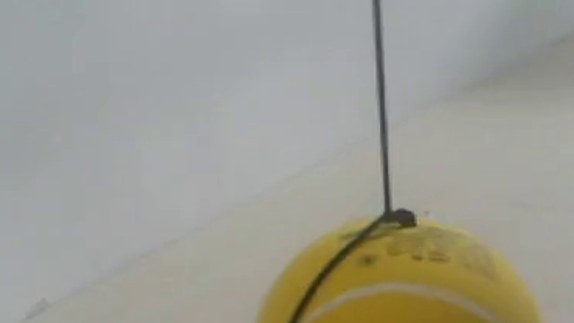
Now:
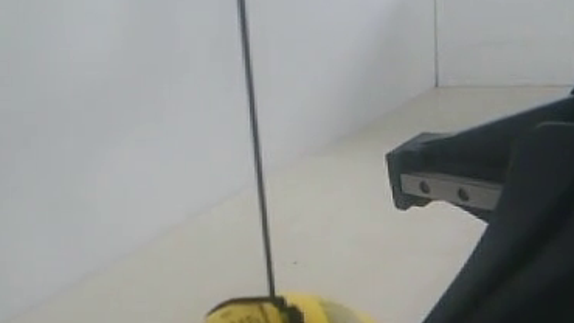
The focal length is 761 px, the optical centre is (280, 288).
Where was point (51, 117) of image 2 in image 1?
[194, 58]
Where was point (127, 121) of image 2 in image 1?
[265, 63]
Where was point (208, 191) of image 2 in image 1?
[339, 135]
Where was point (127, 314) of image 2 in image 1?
[257, 255]
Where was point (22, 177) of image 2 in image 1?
[164, 117]
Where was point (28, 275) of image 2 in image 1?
[165, 212]
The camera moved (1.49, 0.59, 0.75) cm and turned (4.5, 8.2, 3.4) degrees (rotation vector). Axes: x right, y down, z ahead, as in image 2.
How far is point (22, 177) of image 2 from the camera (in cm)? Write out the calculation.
Match in image 1: (164, 117)
Lens distortion: small
With the camera's turn undone = (164, 117) rotated by (-4.5, -8.2, -3.4) degrees = (43, 185)
Shift in x = 43 - 22 = 21 px
Pixels from centre = 43 - 280 = -237 px
Depth = (focal length × move right - pixels from centre × move ahead) / shift = (761 × 1.49 - (-237) × 0.75) / 21 = (1133.89 - (-177.75)) / 21 = 1311.64 / 21 = 62.5 cm
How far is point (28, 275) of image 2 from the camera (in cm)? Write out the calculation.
Match in image 1: (165, 212)
Lens distortion: small
With the camera's turn undone = (165, 212) rotated by (-4.5, -8.2, -3.4) degrees = (48, 281)
Shift in x = 48 - 28 = 20 px
Pixels from centre = 48 - 280 = -232 px
Depth = (focal length × move right - pixels from centre × move ahead) / shift = (761 × 1.49 - (-232) × 0.75) / 20 = (1133.89 - (-174)) / 20 = 1307.89 / 20 = 65.4 cm
